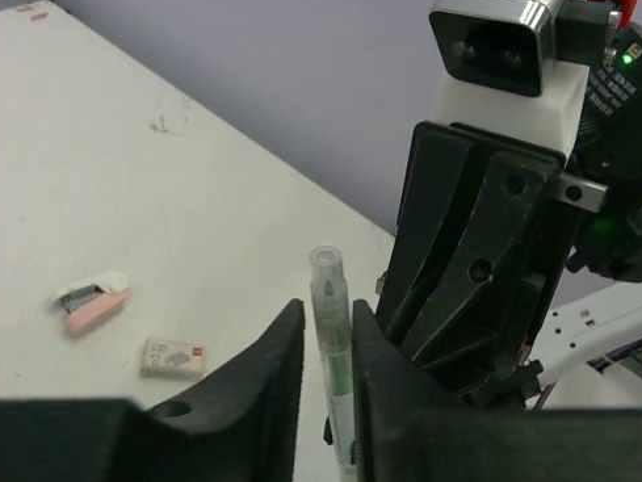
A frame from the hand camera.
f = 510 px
The real-world distance between the tan eraser seen at <173, 356> and the pink eraser seen at <95, 306> is approximately 8.2 centimeters.
The estimated distance from the spot at <16, 259> to the spot at <629, 481> is 54.4 centimeters.
Measured from the camera, the pink eraser seen at <95, 306> is 46.5 centimeters away.
Between the tan eraser seen at <173, 356> and the spot at <629, 481>, the one closer to the camera is the spot at <629, 481>.
In this photo, of the spot at <447, 138> and the spot at <135, 254>, the one closer to the camera is the spot at <447, 138>.
Along the camera's viewing axis, the spot at <16, 259> is 48.5 centimeters out.
The spot at <525, 244> sits 18.9 centimeters from the camera.
